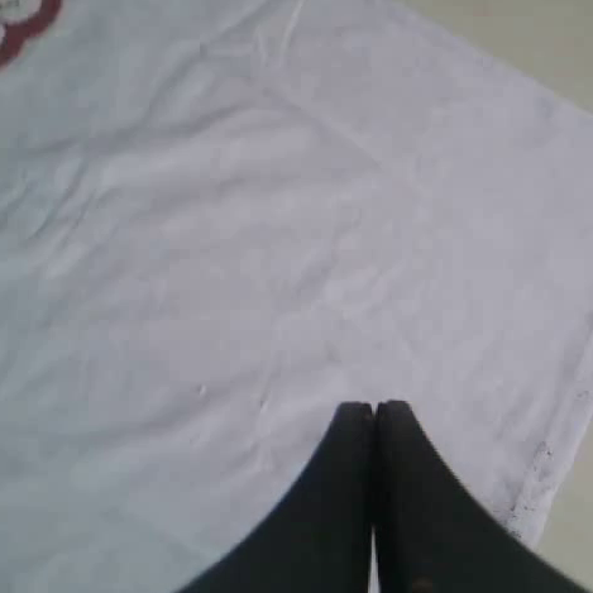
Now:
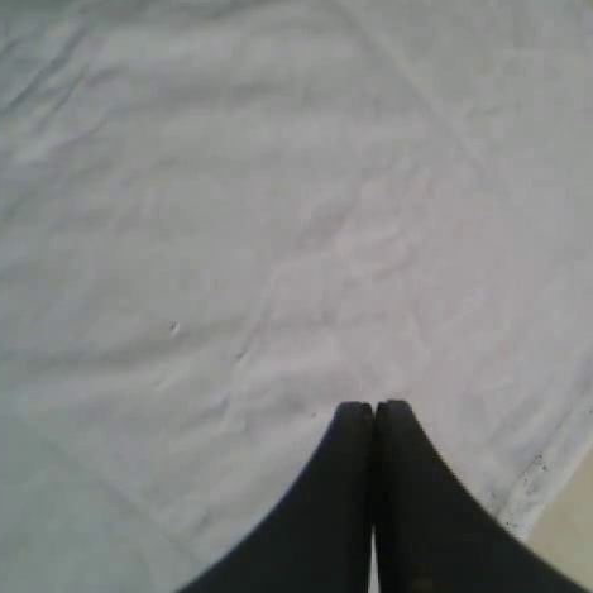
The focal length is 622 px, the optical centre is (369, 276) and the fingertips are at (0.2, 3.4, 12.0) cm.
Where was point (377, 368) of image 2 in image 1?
[383, 391]
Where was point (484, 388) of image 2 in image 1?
[481, 391]
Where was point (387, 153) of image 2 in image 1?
[354, 210]
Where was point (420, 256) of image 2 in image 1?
[399, 288]
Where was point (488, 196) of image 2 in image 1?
[446, 228]
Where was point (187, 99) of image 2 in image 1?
[180, 200]
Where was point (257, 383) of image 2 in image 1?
[280, 424]
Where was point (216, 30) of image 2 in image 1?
[196, 142]
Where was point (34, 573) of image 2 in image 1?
out of view
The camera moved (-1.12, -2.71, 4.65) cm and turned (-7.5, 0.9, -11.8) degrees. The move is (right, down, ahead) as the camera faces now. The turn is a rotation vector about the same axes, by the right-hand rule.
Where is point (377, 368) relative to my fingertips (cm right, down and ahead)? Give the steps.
In image 1: (383, 391)
Lens distortion: small
Corrected for the turn = (383, 391) rotated by (7.5, -0.9, 11.8) degrees = (358, 308)
Disparity in y = 308 - 368 = -60 px
Pixels from centre = 308 - 276 = 32 px
Depth = (focal length · move down - pixels from centre · move ahead) / disparity = (622 · (-2.71) - 32 · 4.65) / (-60) = (-1685.62 - 148.8) / (-60) = -1834.42 / (-60) = 30.6 cm
Right of the camera = (x - centre x) · depth / focal length = (377 - 369) · 30.6 / 622 = 0.4 cm
Down from the camera = (y - centre y) · depth / focal length = (368 - 276) · 30.6 / 622 = 4.5 cm
Offset = (right, down, depth) - fingertips = (0.4, 4.5, 30.6) - (0.2, 3.4, 12.0) = (0.2, 1.1, 18.6) cm
Between the fingers? no
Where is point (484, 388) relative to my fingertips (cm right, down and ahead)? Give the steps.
In image 1: (481, 391)
Lens distortion: small
Corrected for the turn = (481, 391) rotated by (7.5, -0.9, 11.8) degrees = (452, 328)
Disparity in y = 328 - 388 = -60 px
Pixels from centre = 328 - 276 = 52 px
Depth = (focal length · move down - pixels from centre · move ahead) / disparity = (622 · (-2.71) - 52 · 4.65) / (-60) = (-1685.62 - 241.8) / (-60) = -1927.42 / (-60) = 32.1 cm
Right of the camera = (x - centre x) · depth / focal length = (484 - 369) · 32.1 / 622 = 5.9 cm
Down from the camera = (y - centre y) · depth / focal length = (388 - 276) · 32.1 / 622 = 5.8 cm
Offset = (right, down, depth) - fingertips = (5.9, 5.8, 32.1) - (0.2, 3.4, 12.0) = (5.7, 2.4, 20.1) cm
Between the fingers? no
